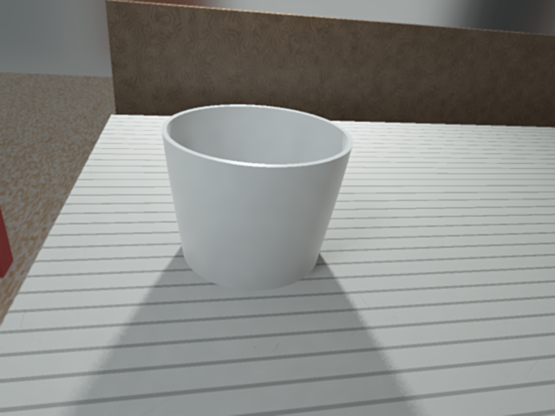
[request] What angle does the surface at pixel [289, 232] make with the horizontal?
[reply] roughly 82 degrees
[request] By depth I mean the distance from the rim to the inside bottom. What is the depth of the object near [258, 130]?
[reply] roughly 99mm
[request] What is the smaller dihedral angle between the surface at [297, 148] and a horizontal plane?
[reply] roughly 83 degrees
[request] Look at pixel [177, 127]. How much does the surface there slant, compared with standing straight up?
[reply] roughly 5 degrees
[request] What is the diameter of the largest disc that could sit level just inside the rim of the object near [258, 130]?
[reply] roughly 137mm
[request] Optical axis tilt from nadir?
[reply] roughly 62 degrees
